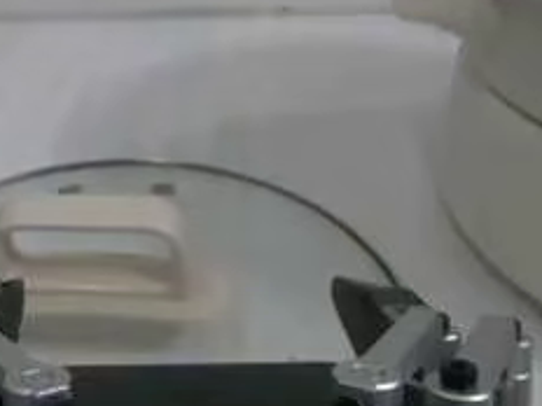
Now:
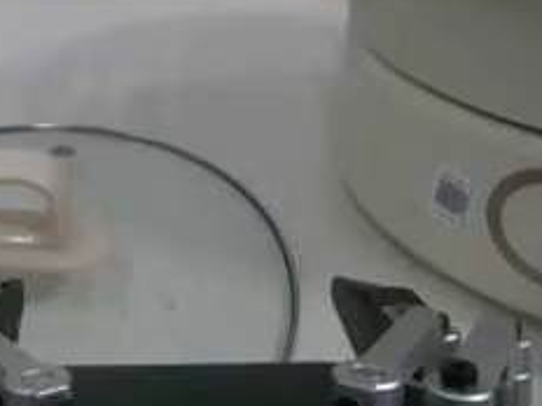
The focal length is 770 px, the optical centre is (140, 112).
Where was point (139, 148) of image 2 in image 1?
[237, 185]
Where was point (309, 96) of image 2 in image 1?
[403, 131]
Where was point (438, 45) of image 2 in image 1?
out of view
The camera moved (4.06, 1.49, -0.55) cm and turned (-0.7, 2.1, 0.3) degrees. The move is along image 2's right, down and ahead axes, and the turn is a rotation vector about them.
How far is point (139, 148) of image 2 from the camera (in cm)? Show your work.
Same point in image 1: (237, 185)
Lens distortion: small
Without the rotation = (237, 185) rotated by (0.7, -2.1, -0.3) degrees = (209, 175)
Parallax in x = 209 - 139 = 70 px
Pixels from centre = 209 - 140 = 69 px
Depth = (focal length * move right - pixels from centre * move ahead) / parallax = (770 * 4.06 - 69 * (-0.55)) / 70 = (3126.2 - (-37.95)) / 70 = 3164.15 / 70 = 45.2 cm
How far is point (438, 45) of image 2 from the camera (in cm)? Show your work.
Same point in image 1: out of view, so can't triangulate
Depth by eye ≈ 30.1 cm
